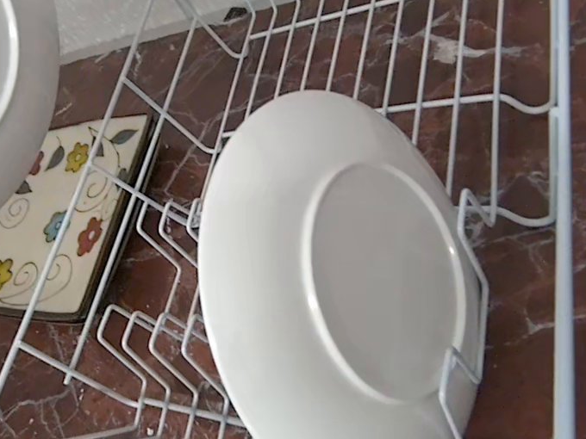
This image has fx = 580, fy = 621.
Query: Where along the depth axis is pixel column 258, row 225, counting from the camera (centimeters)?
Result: 27.2
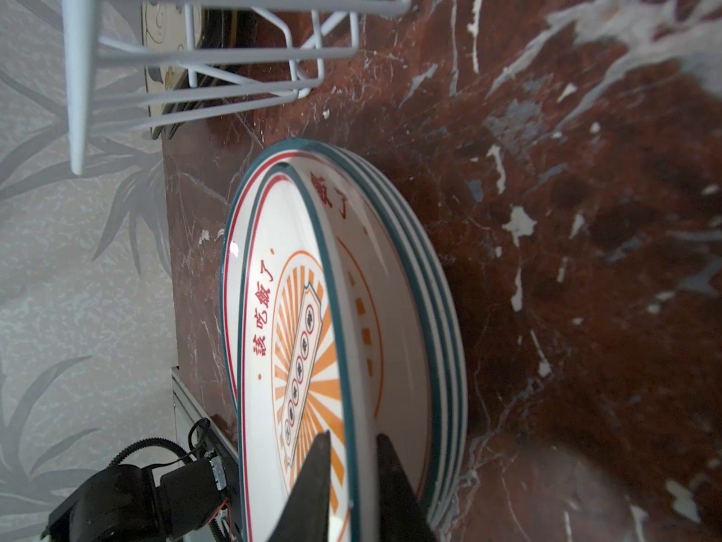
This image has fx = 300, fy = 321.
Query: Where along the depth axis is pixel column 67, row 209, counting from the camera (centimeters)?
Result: 49.4
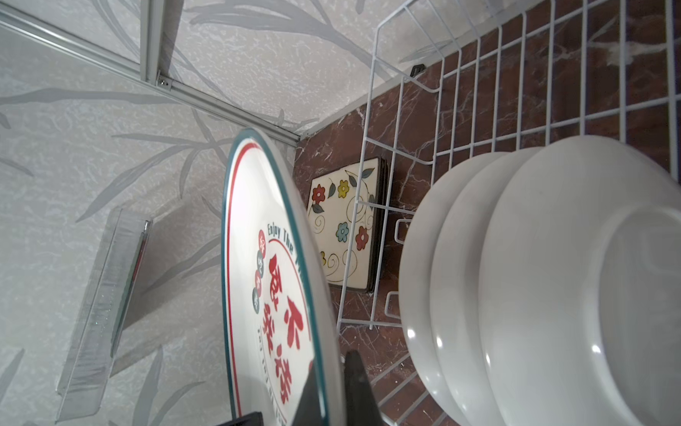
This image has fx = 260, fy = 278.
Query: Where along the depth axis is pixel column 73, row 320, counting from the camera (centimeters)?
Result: 52.4
